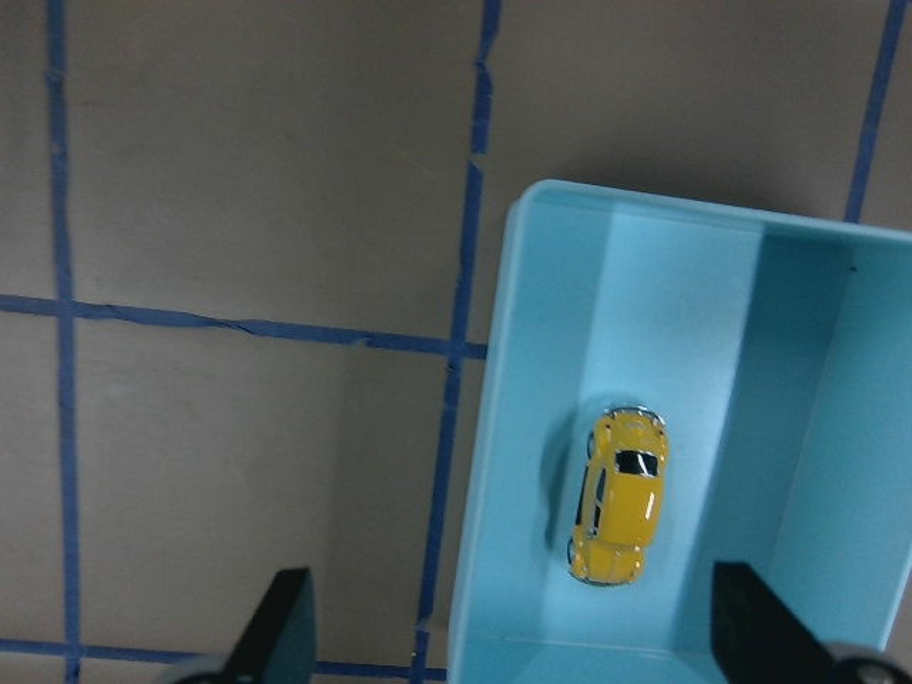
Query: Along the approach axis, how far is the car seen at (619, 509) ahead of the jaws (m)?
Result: 0.233
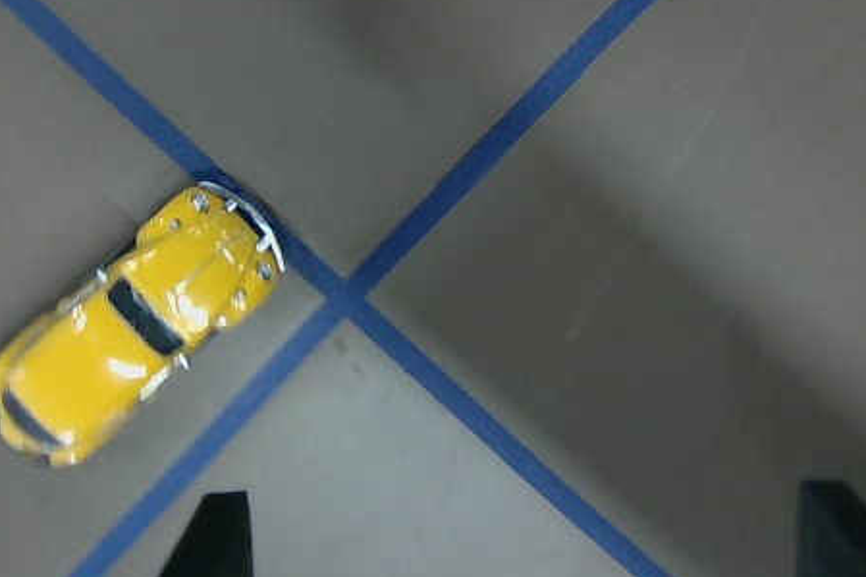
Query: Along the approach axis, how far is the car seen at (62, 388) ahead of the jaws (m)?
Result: 0.131
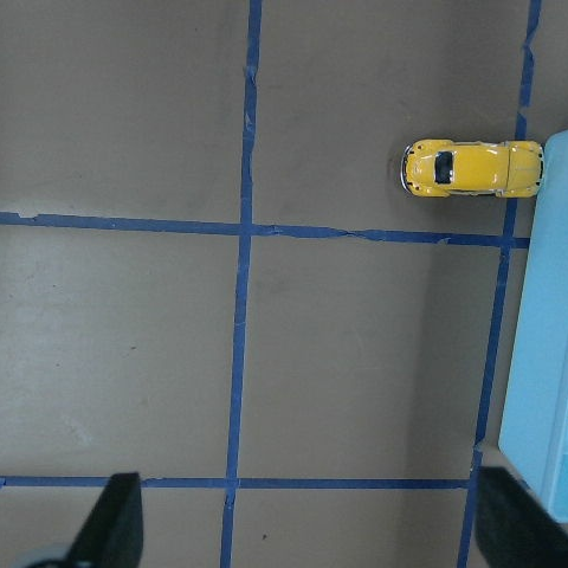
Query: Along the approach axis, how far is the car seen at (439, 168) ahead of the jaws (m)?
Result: 0.307
